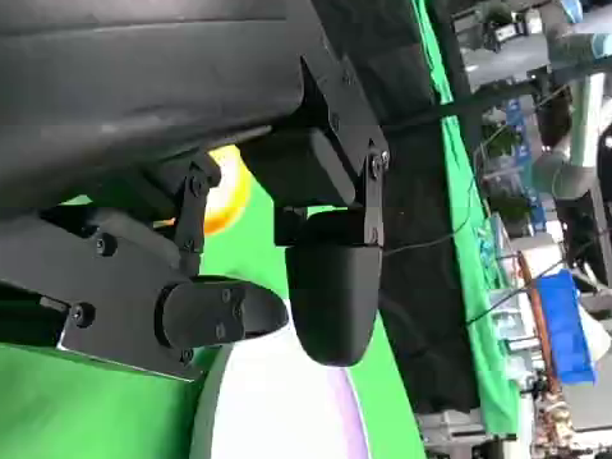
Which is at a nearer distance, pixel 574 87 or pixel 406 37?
pixel 406 37

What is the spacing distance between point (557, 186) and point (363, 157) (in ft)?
5.276

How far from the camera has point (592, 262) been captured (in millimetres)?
5464

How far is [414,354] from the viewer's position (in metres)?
1.031

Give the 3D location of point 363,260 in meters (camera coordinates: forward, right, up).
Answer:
(0.147, 0.017, -0.009)

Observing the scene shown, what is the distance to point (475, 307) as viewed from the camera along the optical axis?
0.974 metres

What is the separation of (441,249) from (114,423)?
0.846 metres

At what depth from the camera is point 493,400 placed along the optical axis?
0.982 meters

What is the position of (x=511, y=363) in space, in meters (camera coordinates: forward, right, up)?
(1.036, 0.432, -0.283)

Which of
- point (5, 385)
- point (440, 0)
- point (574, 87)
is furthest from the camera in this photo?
point (574, 87)

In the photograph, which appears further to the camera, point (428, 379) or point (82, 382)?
point (428, 379)

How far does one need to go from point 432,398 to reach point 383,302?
230 millimetres

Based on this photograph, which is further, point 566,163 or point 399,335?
point 566,163

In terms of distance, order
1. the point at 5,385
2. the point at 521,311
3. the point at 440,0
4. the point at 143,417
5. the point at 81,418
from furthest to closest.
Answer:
the point at 440,0 > the point at 521,311 > the point at 143,417 > the point at 81,418 > the point at 5,385

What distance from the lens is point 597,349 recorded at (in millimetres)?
1064

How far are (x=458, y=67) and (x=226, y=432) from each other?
1.261m

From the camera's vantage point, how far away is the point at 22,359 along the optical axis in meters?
0.161

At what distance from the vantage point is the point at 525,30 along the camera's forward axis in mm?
1498

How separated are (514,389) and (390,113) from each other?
2.054 feet

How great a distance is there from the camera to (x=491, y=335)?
97.6 cm

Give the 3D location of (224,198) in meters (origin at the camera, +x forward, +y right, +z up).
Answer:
(0.220, -0.035, 0.013)

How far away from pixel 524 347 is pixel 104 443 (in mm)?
1035

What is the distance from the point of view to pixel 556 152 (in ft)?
5.188
